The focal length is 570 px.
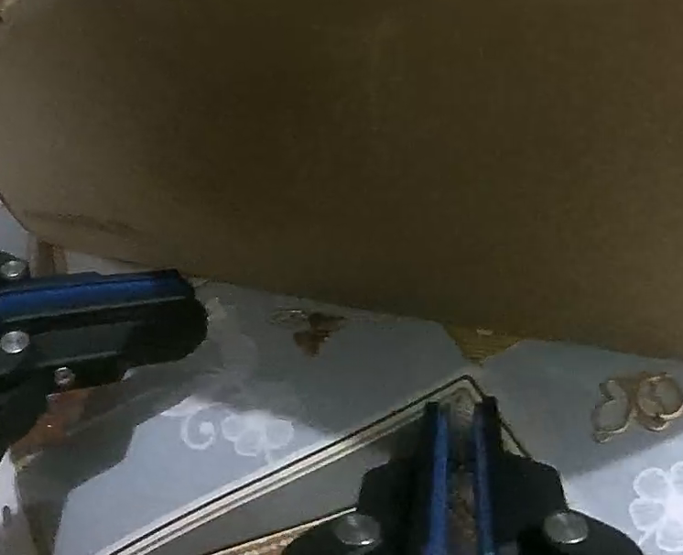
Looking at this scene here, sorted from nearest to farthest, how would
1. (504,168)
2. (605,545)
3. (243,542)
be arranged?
(605,545) < (504,168) < (243,542)

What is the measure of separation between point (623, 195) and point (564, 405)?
58mm

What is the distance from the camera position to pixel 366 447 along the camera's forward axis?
0.435 ft

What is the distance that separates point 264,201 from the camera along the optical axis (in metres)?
0.135

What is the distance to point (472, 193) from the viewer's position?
10.5 cm

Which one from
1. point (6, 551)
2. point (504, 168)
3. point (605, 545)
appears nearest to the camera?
point (605, 545)

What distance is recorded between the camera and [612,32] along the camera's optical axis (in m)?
0.068

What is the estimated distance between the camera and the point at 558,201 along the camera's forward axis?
0.098 m

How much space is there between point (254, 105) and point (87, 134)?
0.064 metres

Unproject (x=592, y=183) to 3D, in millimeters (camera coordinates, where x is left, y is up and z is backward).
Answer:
(-44, 17, -91)

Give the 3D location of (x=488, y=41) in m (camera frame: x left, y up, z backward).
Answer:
(-0.021, 0.036, -0.078)

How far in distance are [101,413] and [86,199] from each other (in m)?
0.069

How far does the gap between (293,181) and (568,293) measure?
0.066 m

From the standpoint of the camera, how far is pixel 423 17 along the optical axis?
0.261 feet

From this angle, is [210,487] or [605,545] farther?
[210,487]

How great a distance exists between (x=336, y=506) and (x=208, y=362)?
6.1 cm

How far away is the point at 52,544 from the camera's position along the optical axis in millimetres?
141

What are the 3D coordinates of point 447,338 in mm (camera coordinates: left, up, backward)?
(-28, -16, -147)

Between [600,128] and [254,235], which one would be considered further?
[254,235]

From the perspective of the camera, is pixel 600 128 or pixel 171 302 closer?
pixel 600 128

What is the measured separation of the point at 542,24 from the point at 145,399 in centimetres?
14.5

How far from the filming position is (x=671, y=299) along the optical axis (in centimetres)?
10.5

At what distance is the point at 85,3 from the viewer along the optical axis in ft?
0.339
